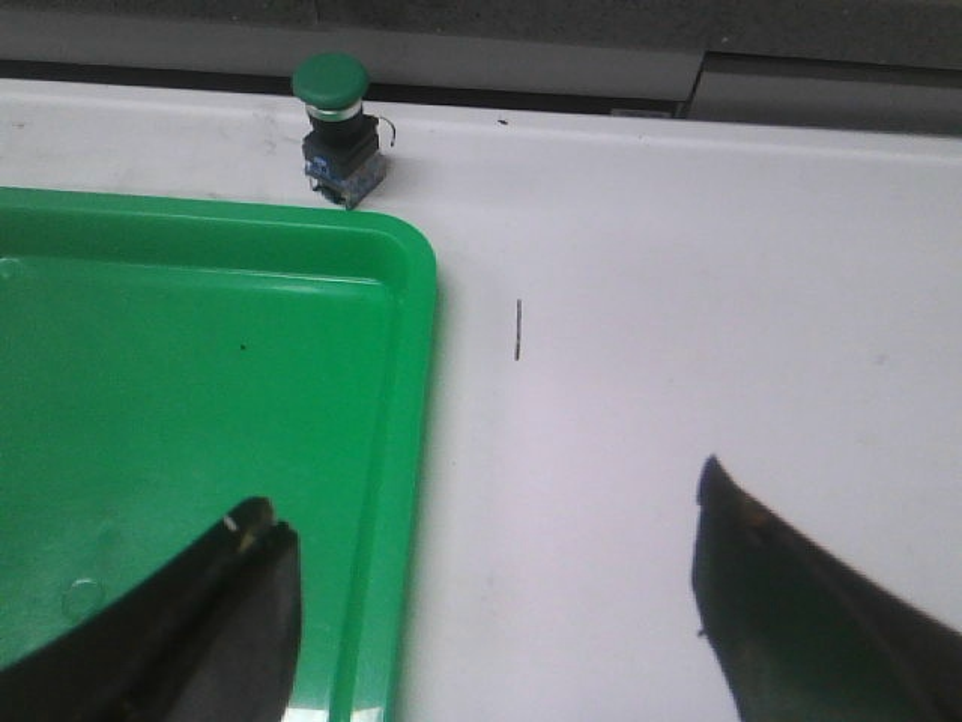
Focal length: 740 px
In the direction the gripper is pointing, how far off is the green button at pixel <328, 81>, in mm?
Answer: around 290 millimeters
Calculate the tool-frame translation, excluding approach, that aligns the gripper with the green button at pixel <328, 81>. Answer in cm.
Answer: 7.8 centimeters to the left, then 6.3 centimeters up
